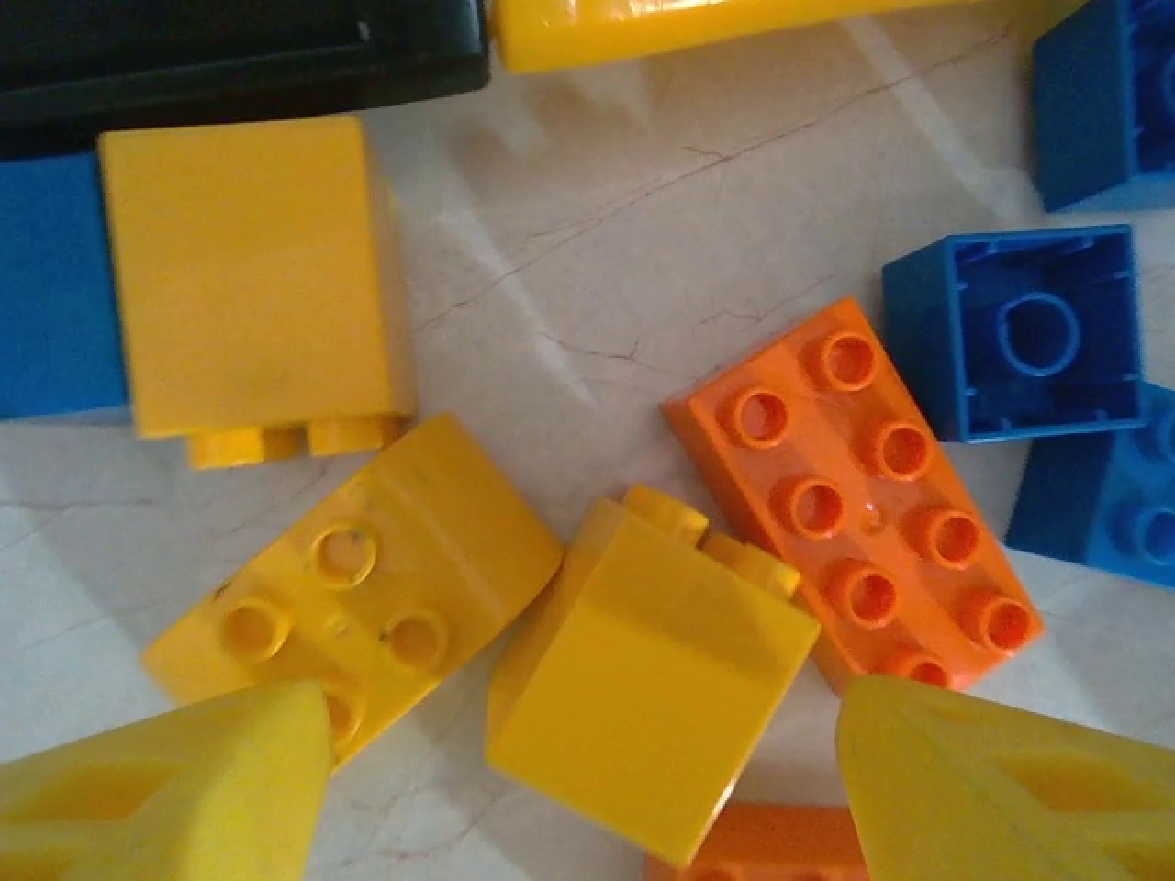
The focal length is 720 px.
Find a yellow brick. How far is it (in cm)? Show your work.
Position in the image: (643, 678)
Opposite edges: (569, 806), (722, 536)
Apparent size = √((722 − 569)² + (806 − 536)²) = 310 px
Real size ≈ 4.3 cm
Distance = focal length × real size ÷ apparent size = 720 × 4.3 ÷ 310 = 10.0 cm
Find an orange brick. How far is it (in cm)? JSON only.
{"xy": [814, 448], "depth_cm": 11.0}
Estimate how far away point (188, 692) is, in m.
0.103
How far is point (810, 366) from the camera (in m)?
0.109
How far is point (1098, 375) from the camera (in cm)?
11.4
